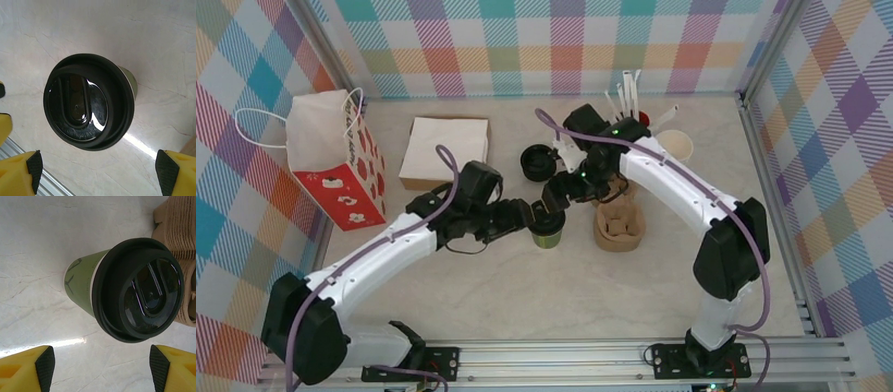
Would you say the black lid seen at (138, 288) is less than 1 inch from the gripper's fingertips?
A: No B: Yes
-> A: No
